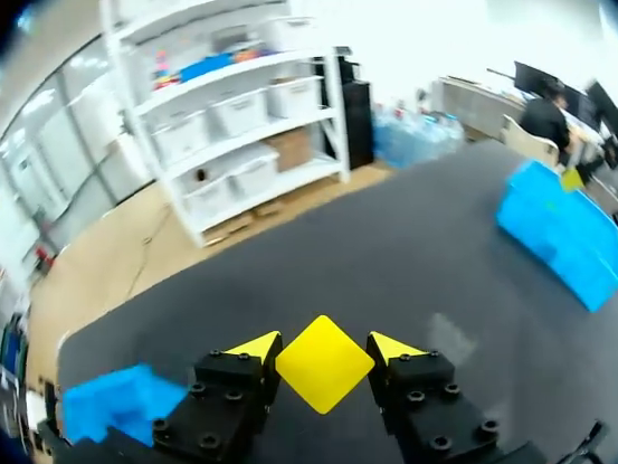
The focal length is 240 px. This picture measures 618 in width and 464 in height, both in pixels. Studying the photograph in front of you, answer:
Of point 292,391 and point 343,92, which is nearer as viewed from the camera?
point 292,391

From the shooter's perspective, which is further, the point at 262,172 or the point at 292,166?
the point at 292,166

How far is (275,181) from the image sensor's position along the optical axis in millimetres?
1457

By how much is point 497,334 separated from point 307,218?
11.18 inches

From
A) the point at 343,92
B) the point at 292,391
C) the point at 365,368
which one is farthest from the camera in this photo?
the point at 343,92

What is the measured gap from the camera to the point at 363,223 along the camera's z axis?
310 millimetres

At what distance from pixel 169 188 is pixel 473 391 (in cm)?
141.9

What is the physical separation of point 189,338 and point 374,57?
2.254 m

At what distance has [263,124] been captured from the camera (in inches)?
48.13

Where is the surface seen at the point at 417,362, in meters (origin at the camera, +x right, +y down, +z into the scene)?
(0.040, 0.048, 0.071)

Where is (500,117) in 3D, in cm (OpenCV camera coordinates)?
(190.9, -122.0, 159.4)

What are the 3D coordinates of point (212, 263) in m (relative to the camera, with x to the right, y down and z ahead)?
(-0.131, 0.041, 0.300)

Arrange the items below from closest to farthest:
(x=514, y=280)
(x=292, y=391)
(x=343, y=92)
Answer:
(x=292, y=391) < (x=514, y=280) < (x=343, y=92)

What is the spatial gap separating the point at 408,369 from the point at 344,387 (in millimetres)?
30

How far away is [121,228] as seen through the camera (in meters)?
1.828

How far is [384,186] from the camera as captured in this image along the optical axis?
0.367 m

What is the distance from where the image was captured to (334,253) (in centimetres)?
28.0

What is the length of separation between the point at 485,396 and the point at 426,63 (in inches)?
107.60

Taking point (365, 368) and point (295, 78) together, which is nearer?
point (365, 368)

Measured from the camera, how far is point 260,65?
3.263 ft

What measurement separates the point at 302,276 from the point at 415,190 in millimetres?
230

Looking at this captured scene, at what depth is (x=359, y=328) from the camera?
0.681 feet

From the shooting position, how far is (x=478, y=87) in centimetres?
147.2
